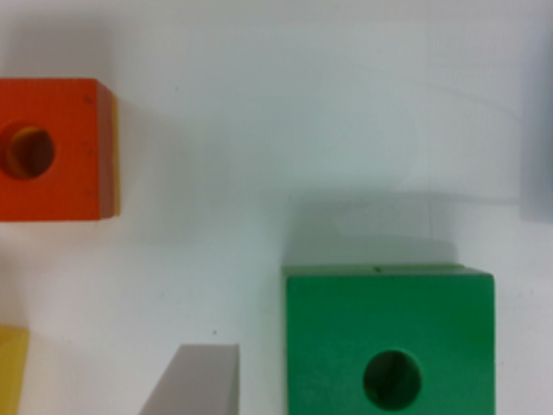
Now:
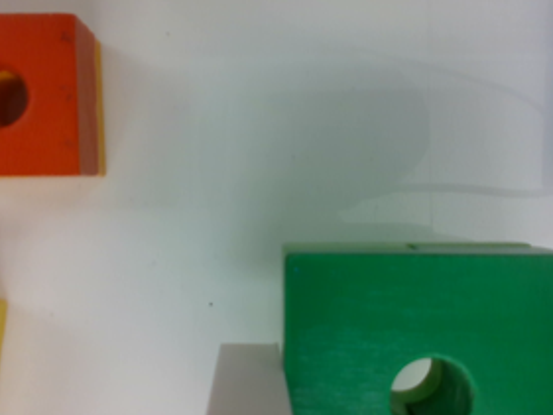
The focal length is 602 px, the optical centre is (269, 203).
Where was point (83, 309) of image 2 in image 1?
[98, 337]
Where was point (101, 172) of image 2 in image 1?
[116, 212]
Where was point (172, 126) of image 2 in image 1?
[180, 171]
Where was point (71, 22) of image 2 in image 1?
[93, 86]
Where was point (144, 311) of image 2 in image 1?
[154, 339]
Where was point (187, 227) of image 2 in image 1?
[194, 262]
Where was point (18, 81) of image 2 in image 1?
[44, 134]
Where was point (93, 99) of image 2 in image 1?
[110, 149]
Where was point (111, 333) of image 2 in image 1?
[123, 359]
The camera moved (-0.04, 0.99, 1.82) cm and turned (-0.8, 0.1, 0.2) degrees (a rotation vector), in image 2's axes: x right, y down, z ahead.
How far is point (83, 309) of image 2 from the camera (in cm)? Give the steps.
Match in image 1: (98, 337)
Lens distortion: small
Without the rotation = (98, 337) rotated by (0.8, -0.1, -0.2) degrees = (98, 329)
Shift in y = 329 - 309 = 20 px
Pixels from centre = 329 - 203 = 126 px
Depth = (focal length * move down - pixels from centre * move ahead) / shift = (602 * 0.99 - 126 * 1.82) / 20 = (595.98 - 229.32) / 20 = 366.66 / 20 = 18.3 cm
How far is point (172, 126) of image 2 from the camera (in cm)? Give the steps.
Match in image 1: (180, 171)
Lens distortion: small
Without the rotation = (180, 171) rotated by (0.8, -0.1, -0.2) degrees = (179, 163)
Shift in y = 163 - 126 = 37 px
Pixels from centre = 163 - 203 = -40 px
Depth = (focal length * move down - pixels from centre * move ahead) / shift = (602 * 0.99 - (-40) * 1.82) / 37 = (595.98 - (-72.8)) / 37 = 668.78 / 37 = 18.1 cm
